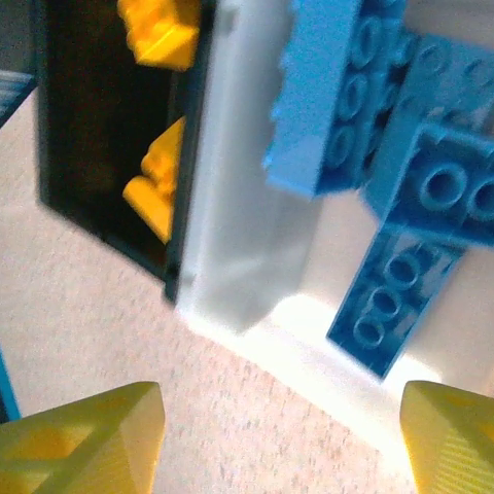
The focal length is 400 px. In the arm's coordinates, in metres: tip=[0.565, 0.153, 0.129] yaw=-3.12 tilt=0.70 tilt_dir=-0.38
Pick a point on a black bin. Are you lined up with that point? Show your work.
Black bin: pixel (89, 154)
Going straight down, the gripper lands at: (415, 301)
Gap right in the picture ≈ -0.174 m
Gap up in the picture ≈ 0.061 m
Picture right, in the arm's axes = (cos(yaw), sin(yaw)) = (cos(-3.12), sin(-3.12)) = (-1.000, -0.022)
Picture up, in the arm's axes = (-sin(yaw), cos(yaw)) = (0.022, -1.000)
Move = gap right · picture right + gap up · picture up = -0.174 · (-1.000, -0.022) + 0.061 · (0.022, -1.000) = (0.175, -0.057) m
Goal = tip + move = (0.565, 0.153) + (0.175, -0.057) = (0.740, 0.096) m
Length of the move = √(0.175² + (-0.057)²) = 0.184 m
Lined up (within 0.02 m)? 0.184 ≥ 0.02, so no
